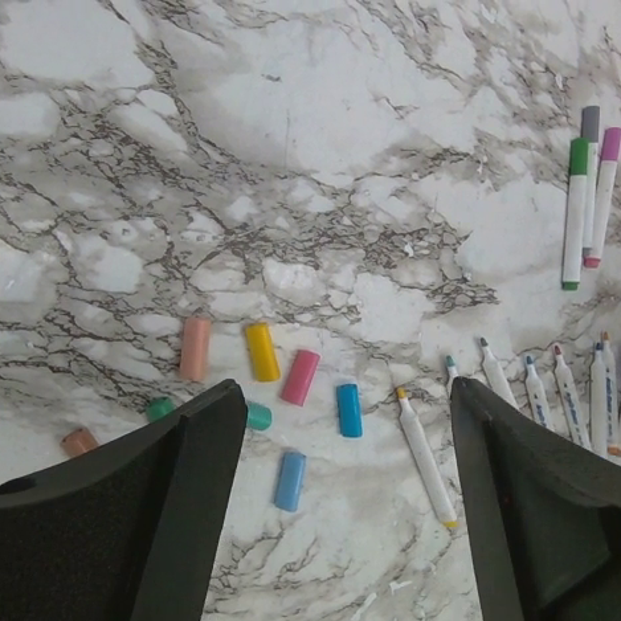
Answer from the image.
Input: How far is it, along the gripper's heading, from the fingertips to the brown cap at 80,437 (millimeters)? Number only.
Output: 28
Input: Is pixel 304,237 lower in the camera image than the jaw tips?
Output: no
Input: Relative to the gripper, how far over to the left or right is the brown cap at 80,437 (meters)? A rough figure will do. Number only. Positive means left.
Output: +0.12
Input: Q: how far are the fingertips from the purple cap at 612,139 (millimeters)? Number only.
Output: 401
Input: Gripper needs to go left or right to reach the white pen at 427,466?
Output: right
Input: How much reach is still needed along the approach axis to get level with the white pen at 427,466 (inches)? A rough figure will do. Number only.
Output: 3
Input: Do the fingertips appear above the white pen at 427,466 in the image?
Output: yes
